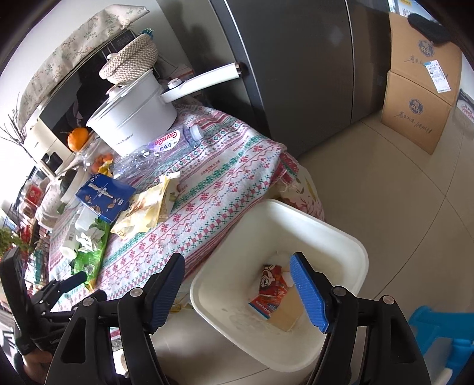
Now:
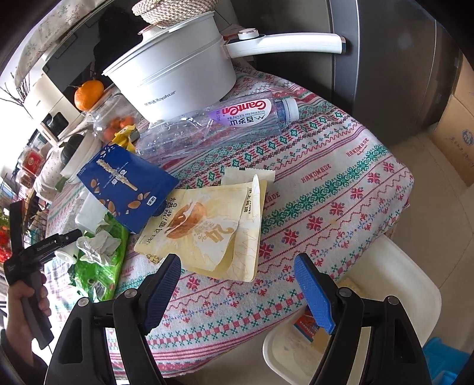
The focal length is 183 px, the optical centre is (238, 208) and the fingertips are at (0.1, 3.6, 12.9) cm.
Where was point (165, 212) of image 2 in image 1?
[128, 208]
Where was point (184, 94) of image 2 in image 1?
[139, 134]
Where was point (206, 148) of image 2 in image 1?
[154, 168]
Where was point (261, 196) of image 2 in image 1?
[167, 188]
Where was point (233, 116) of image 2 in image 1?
[160, 145]
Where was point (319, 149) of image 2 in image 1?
[215, 152]
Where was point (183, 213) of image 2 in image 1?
[137, 205]
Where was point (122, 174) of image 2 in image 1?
[104, 190]
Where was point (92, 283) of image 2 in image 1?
[86, 266]
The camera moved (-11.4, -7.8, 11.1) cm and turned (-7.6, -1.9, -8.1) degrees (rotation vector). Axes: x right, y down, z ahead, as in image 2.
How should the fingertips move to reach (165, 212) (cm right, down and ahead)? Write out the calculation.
Match in image 1: (128, 208)
Lens distortion: too large to triangulate
Depth ≈ 21.1 cm
Right of the camera ≈ -9.0 cm
Down from the camera ≈ 0.5 cm
From the fingertips = (right, down, depth) - fingertips = (-9.0, 0.5, 21.1) - (0.1, 3.6, 12.9) = (-9.1, -3.1, 8.2) cm
Is that point where the fingertips would close? no
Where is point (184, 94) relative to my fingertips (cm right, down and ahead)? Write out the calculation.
Match in image 1: (139, 134)
Lens distortion: too large to triangulate
Depth ≈ 24.3 cm
Right of the camera ≈ -8.7 cm
Down from the camera ≈ -18.3 cm
From the fingertips = (right, down, depth) - fingertips = (-8.7, -18.3, 24.3) - (0.1, 3.6, 12.9) = (-8.8, -21.9, 11.4) cm
Is that point where the fingertips would close? no
